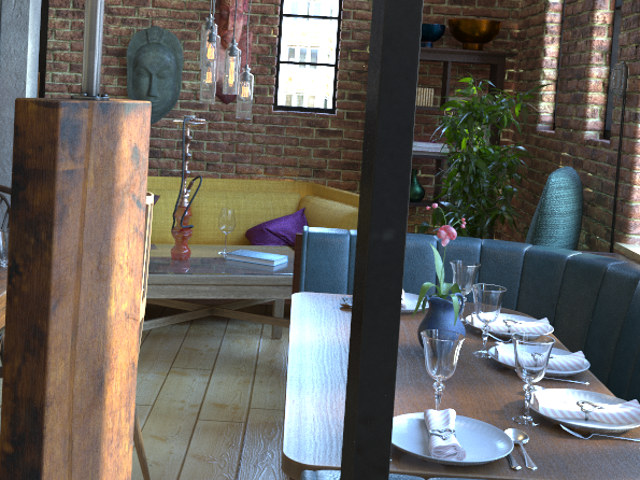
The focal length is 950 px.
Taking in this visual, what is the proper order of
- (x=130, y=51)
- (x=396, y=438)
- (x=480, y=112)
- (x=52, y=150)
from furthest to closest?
1. (x=130, y=51)
2. (x=480, y=112)
3. (x=396, y=438)
4. (x=52, y=150)

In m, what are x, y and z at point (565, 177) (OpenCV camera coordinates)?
(1.04, -0.27, 4.04)

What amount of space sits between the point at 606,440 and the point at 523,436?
19 centimetres

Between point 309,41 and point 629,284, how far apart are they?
344 cm

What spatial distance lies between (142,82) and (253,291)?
86.0 inches

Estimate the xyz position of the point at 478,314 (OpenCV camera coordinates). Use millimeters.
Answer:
(442, 206, 2698)

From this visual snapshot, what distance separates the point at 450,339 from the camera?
2182 mm

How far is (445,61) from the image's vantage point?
19.4 feet

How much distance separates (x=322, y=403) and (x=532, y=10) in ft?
13.5

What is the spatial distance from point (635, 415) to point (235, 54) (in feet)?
9.34

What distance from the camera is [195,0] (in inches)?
238

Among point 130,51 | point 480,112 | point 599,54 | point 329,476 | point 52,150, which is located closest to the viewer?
point 52,150

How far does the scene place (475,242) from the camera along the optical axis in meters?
3.75

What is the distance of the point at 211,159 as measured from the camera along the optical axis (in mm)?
6203

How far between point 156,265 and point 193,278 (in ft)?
0.75

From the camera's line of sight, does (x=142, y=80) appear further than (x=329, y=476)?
Yes

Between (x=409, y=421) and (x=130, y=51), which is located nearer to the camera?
(x=409, y=421)

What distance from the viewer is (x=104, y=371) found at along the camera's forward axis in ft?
1.00

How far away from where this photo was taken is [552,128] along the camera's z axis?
553 cm

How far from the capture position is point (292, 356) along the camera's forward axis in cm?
258

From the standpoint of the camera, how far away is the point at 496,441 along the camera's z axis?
204 cm

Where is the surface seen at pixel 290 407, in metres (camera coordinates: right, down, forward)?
(-0.07, 0.37, 2.18)
